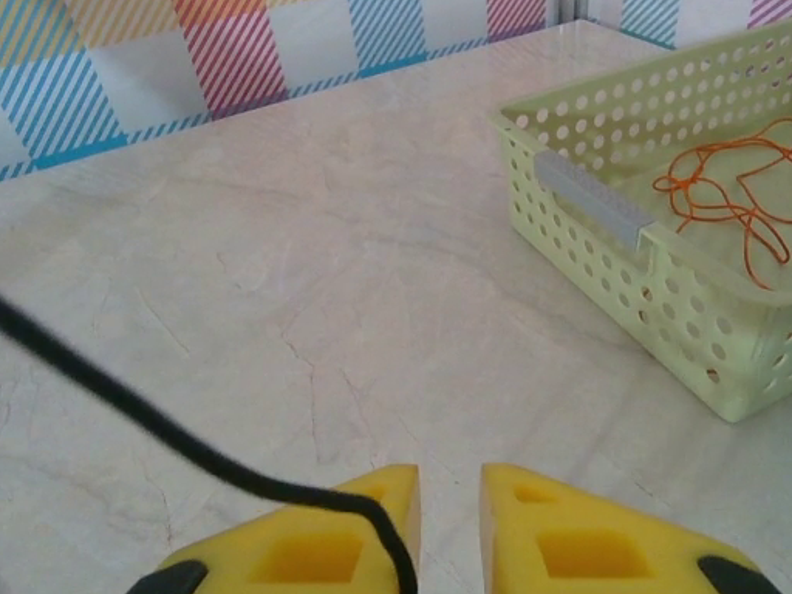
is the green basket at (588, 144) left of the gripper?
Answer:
no
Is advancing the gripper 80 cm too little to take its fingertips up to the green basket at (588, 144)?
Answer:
no
